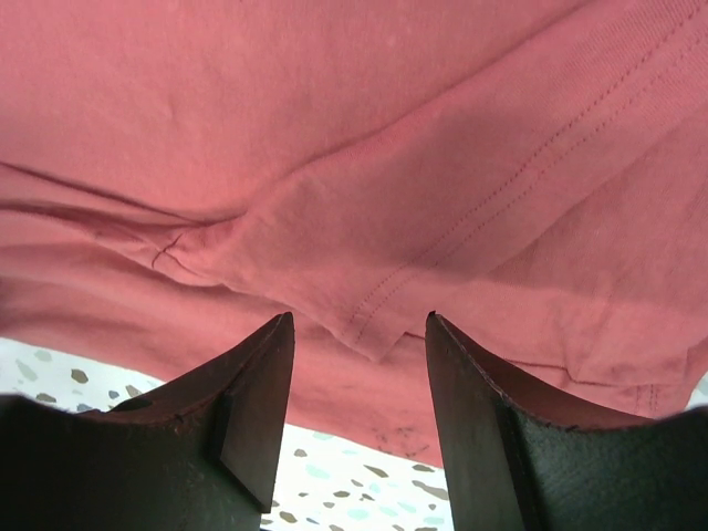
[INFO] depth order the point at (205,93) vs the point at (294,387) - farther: point at (294,387)
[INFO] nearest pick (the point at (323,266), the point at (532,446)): point at (532,446)
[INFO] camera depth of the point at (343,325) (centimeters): 18.5
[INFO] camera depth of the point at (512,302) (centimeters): 17.5
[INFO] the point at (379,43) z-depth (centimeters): 12.8
